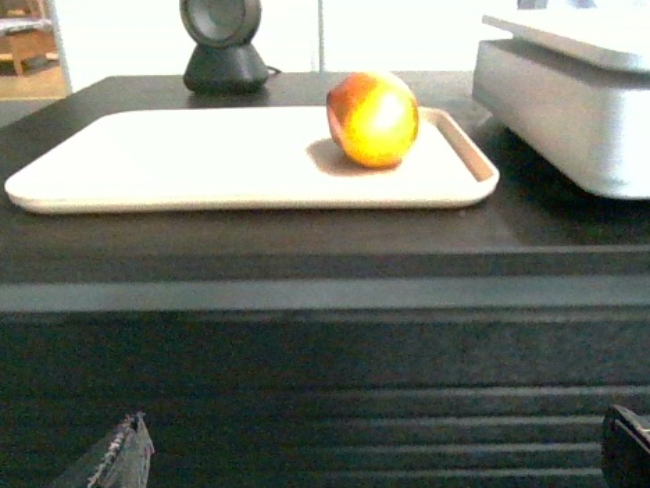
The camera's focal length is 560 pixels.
Of the left or right border of the picture, which does the white scale near (617, 113) sit nearer to? -> right
Would a gripper entering from the left border of the photo reach the white scale near (617, 113) sooner than one entering from the right border? -> no
